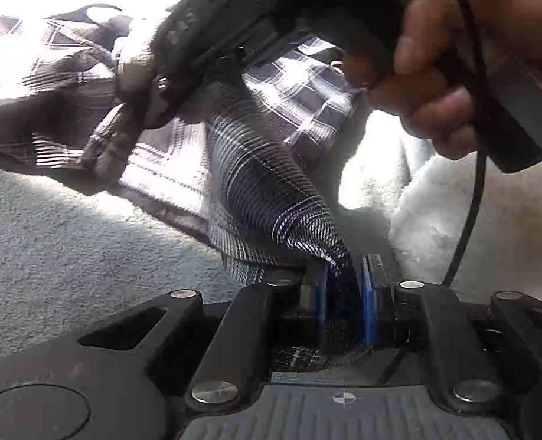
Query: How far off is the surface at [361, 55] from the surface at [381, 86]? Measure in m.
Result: 0.015 metres
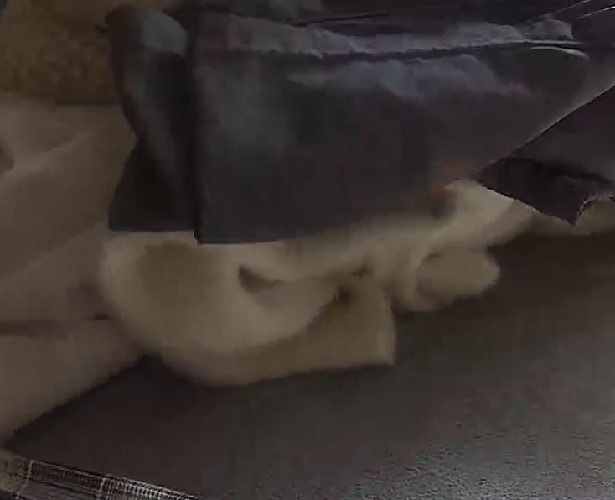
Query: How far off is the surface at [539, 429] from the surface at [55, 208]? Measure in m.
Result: 0.230 metres
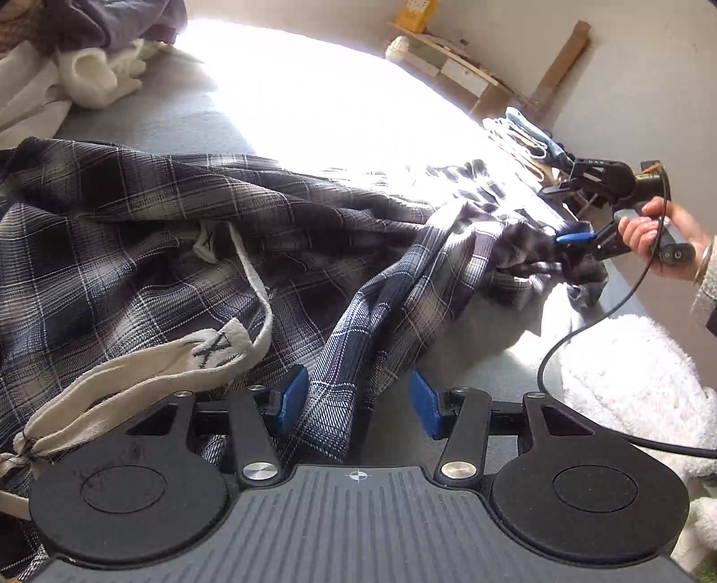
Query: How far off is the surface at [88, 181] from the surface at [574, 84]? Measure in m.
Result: 2.096 metres
